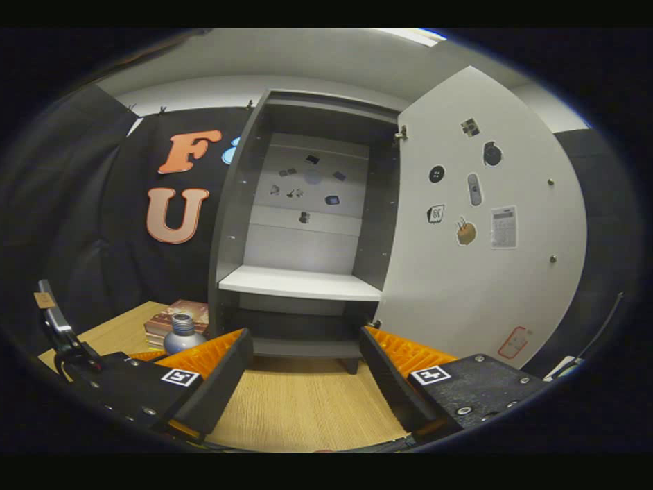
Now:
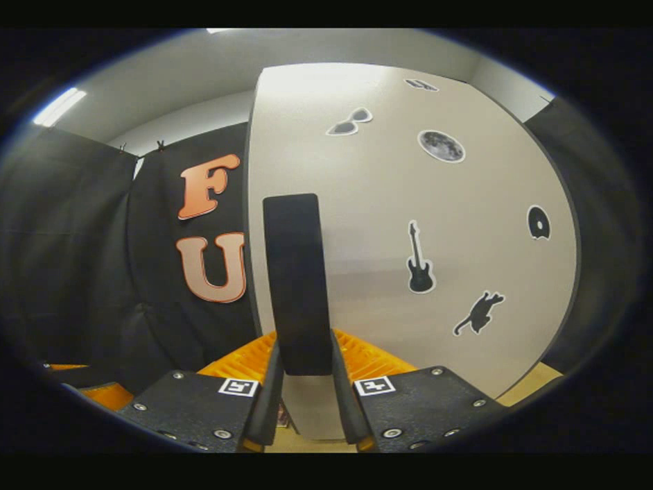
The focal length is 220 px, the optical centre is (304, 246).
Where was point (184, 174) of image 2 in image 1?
[173, 138]
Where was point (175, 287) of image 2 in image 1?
[133, 228]
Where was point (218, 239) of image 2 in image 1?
[185, 192]
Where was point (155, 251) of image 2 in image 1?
[125, 196]
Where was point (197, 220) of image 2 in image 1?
[173, 175]
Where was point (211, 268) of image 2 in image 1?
[171, 214]
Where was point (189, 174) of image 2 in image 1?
[177, 139]
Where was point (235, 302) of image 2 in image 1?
[182, 244]
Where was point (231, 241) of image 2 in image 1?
[195, 194]
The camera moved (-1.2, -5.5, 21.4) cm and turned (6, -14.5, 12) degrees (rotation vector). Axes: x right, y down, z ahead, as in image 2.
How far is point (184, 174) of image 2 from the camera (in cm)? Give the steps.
In image 1: (173, 138)
Lens distortion: too large to triangulate
Depth by eye ~ 82.3 cm
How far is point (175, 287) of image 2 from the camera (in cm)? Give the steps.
In image 1: (133, 228)
Lens distortion: too large to triangulate
Depth by eye ~ 79.6 cm
